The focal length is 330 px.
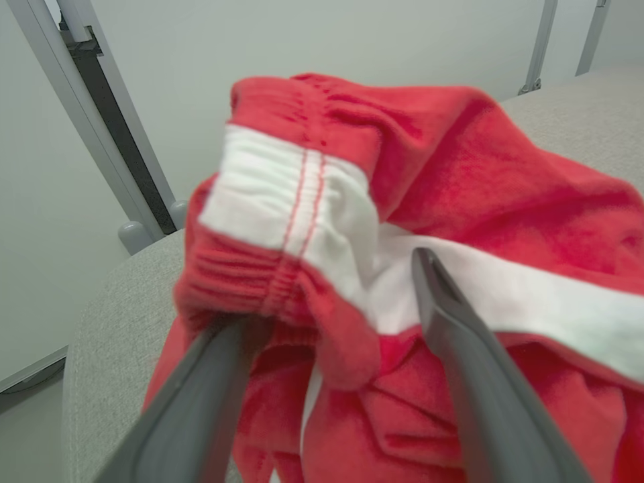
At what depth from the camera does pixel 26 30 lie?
0.37 meters

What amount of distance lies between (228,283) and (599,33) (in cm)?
121.7

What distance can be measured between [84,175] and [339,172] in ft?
1.68

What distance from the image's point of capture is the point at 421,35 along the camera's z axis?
2.161 ft

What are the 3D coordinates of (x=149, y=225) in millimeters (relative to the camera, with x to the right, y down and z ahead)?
(-282, -28, 561)

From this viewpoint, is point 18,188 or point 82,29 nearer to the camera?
point 82,29

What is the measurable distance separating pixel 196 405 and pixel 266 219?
41 mm

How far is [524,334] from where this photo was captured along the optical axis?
92mm

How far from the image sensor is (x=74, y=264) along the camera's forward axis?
0.52 meters

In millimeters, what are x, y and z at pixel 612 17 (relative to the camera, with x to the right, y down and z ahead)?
(766, -596, 759)

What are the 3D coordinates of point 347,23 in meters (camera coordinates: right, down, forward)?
(0.043, -0.382, 0.560)

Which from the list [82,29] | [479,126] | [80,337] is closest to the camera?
[479,126]

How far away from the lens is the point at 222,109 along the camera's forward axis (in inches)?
20.77

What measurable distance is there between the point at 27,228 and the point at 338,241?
551 mm

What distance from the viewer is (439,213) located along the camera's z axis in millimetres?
113

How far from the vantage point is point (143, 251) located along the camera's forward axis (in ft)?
1.04

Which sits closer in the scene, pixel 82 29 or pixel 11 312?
pixel 82 29

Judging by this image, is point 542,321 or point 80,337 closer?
point 542,321

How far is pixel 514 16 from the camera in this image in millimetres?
786

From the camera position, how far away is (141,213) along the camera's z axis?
545mm

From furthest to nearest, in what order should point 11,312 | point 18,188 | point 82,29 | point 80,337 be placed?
point 11,312
point 18,188
point 82,29
point 80,337

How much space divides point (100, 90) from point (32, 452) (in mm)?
558

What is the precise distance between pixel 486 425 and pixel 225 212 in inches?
2.71
